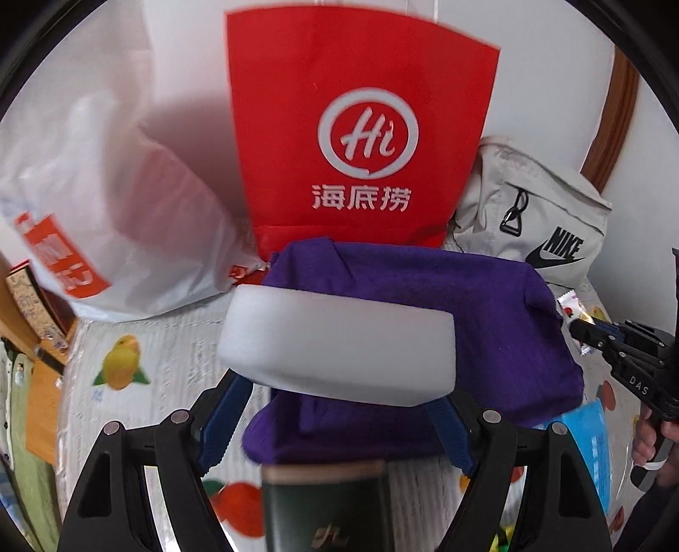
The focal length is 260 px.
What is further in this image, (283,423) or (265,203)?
(265,203)

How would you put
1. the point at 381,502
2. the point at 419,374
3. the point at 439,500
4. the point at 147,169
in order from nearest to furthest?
the point at 419,374 < the point at 381,502 < the point at 147,169 < the point at 439,500

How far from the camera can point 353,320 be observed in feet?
0.293

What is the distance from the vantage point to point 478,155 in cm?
26.6

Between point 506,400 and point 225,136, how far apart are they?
438 mm

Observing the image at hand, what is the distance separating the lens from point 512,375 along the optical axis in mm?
228

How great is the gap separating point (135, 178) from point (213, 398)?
0.160 meters

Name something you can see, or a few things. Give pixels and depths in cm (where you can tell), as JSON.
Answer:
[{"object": "blue packet", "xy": [592, 441]}, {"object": "crumpled purple cloth", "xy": [488, 305], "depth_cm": 28.1}, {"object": "white foam block", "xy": [340, 340], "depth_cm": 8.7}, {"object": "fruit-print tablecloth", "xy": [178, 340], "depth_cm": 23.1}]

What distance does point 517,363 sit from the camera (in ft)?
0.776

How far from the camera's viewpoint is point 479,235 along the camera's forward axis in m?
0.304

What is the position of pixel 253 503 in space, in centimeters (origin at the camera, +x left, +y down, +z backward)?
(6.6, 16.8, -15.3)

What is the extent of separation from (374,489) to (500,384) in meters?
0.183

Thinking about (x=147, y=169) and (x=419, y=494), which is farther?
(x=419, y=494)

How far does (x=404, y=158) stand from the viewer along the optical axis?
0.204m

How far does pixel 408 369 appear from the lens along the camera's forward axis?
83mm

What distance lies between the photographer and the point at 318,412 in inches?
7.76

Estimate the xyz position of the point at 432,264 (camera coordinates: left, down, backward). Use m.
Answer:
(-0.113, -0.036, -0.289)

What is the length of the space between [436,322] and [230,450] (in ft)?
0.636
